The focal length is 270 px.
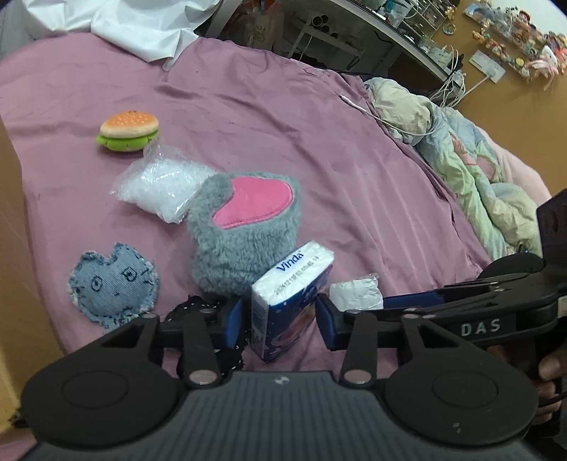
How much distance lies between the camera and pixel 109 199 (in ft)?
0.60

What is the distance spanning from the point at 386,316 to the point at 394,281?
17.1cm

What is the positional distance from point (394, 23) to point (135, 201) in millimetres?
1179

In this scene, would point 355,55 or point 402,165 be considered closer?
point 402,165

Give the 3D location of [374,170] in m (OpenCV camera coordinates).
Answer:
(0.144, -0.102, 0.381)

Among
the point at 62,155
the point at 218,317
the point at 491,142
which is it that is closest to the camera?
the point at 218,317

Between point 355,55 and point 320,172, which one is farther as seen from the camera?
point 355,55

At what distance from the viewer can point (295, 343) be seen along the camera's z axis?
0.591ft

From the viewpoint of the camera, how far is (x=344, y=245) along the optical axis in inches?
9.74

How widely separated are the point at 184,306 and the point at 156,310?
0.082 ft

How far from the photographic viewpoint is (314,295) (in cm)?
14.6

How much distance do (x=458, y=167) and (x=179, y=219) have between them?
61.2 cm

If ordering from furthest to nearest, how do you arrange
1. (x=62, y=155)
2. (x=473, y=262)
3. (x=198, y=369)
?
(x=473, y=262)
(x=62, y=155)
(x=198, y=369)

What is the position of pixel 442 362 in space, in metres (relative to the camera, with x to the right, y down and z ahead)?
(0.045, 0.035, 0.057)

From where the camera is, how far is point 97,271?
140 millimetres

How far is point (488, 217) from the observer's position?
1.574 ft

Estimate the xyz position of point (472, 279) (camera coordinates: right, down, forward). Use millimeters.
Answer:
(315, 70, 346)

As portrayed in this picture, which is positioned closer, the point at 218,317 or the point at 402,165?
the point at 218,317

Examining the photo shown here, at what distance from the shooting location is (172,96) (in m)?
0.28

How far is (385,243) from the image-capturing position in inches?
11.51

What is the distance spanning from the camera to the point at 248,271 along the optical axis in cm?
14.2

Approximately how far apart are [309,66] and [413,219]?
1.473 ft

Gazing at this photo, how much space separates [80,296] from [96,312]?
1.5 centimetres
